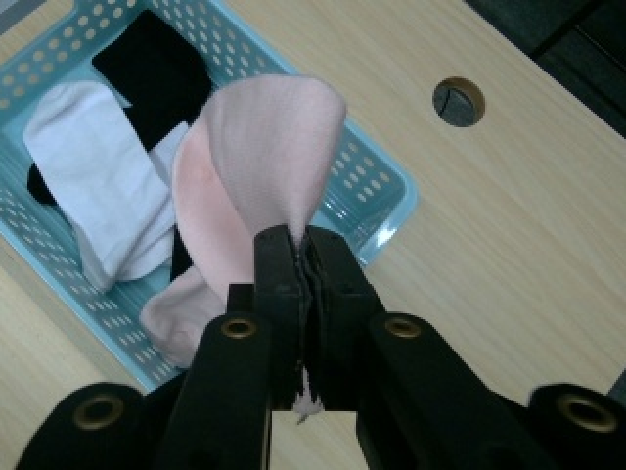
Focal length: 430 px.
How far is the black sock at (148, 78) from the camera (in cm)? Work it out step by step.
True span ≈ 7.2 cm
Edge pixels: (124, 95), (194, 48)
Span in pixels = √((194 − 124)² + (95 − 48)²) = 84 px
Distance = focal length × true span / span in pixels = 430 × 7.2 / 84 = 36.9 cm
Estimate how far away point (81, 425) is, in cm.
5.4
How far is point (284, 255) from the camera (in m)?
0.10
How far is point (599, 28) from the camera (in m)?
1.11
